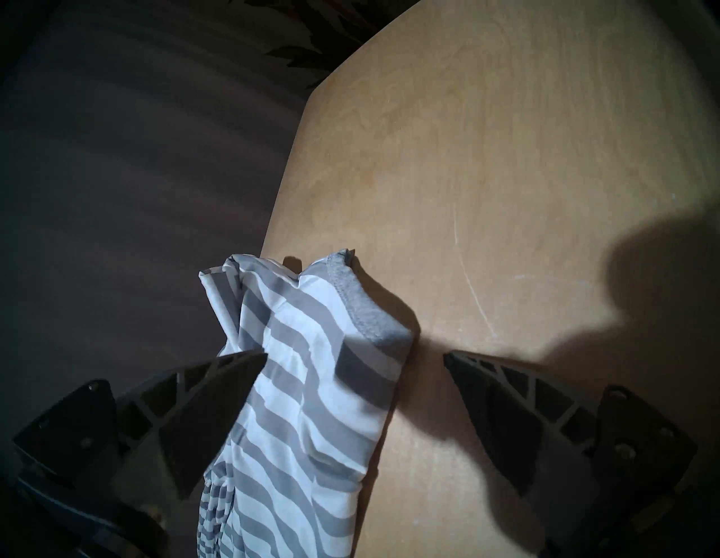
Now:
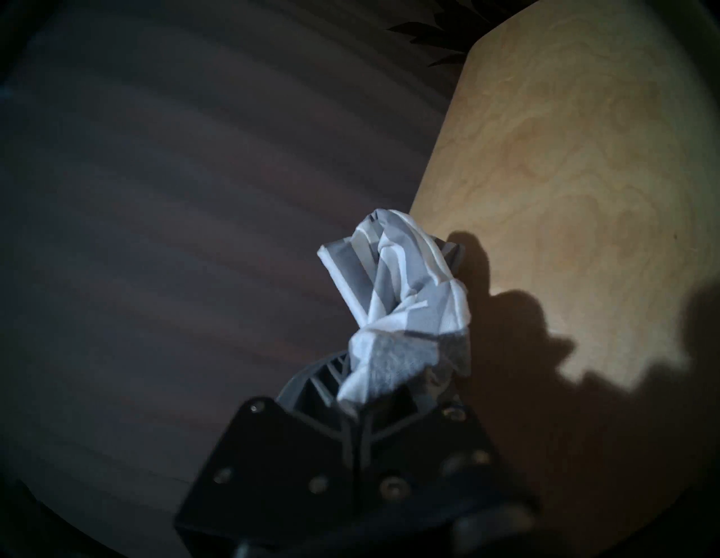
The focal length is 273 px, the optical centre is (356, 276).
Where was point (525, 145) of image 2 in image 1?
[313, 202]
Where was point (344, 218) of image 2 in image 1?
[241, 236]
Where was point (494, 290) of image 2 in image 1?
hidden
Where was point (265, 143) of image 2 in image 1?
[156, 174]
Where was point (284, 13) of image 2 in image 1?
[168, 46]
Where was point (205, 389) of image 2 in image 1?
hidden
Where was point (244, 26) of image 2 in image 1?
[131, 64]
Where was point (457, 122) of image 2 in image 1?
[290, 171]
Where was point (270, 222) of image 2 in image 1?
[168, 248]
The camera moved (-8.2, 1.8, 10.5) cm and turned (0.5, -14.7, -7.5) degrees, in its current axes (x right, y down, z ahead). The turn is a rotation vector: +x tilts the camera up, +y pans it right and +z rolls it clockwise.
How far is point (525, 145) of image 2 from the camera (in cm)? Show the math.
Same point in image 1: (313, 202)
Lens distortion: too large to triangulate
Depth ≈ 17.8 cm
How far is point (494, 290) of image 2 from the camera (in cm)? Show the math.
Same point in image 1: hidden, so can't triangulate
Depth ≈ 16.4 cm
